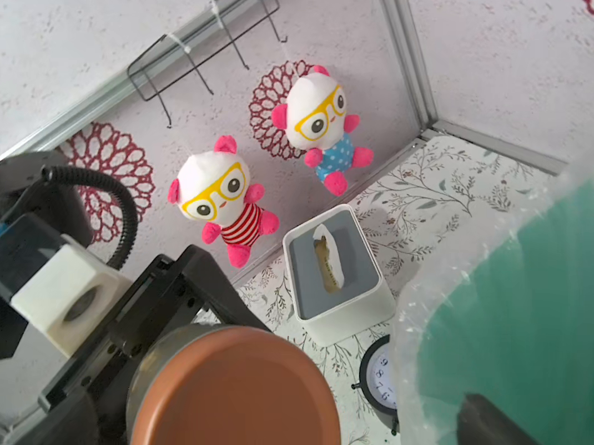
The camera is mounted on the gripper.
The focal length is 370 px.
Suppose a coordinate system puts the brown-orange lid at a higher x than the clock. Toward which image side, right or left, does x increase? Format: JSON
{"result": "left"}
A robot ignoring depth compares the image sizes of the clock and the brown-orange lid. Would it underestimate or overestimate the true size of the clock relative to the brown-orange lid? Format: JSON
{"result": "underestimate"}
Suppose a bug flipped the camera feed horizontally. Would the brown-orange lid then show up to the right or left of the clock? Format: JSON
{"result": "right"}
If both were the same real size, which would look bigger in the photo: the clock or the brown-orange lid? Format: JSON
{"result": "the brown-orange lid"}
